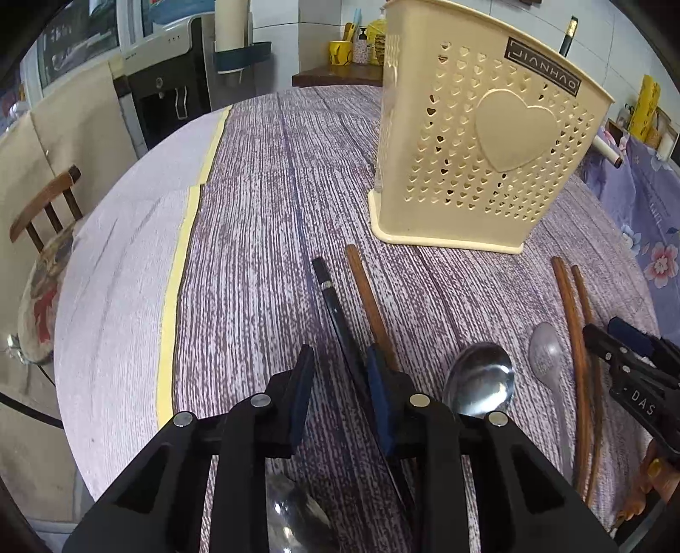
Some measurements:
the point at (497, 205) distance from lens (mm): 143
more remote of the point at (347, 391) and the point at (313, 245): point at (313, 245)
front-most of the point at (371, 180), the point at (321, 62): point at (371, 180)
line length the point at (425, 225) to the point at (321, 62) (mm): 922
